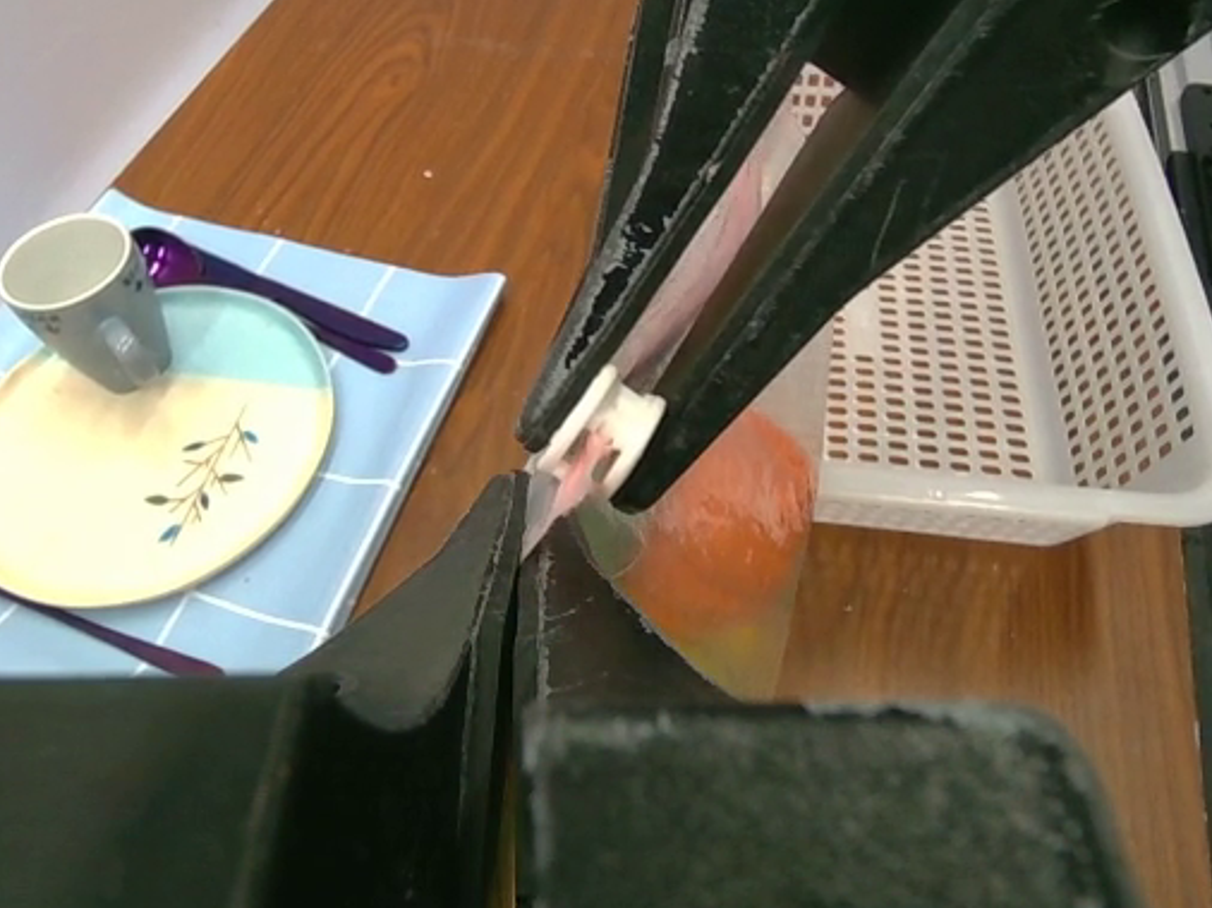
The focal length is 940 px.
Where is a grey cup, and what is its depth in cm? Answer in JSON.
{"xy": [87, 298], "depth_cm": 46.8}
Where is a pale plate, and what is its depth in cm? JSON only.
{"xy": [135, 451], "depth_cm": 51.4}
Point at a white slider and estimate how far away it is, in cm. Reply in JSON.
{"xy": [607, 425], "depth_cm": 12.3}
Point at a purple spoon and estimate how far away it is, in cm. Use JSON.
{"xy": [171, 259], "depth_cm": 60.0}
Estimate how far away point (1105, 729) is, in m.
0.412
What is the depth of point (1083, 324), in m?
0.493
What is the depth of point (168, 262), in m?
0.598
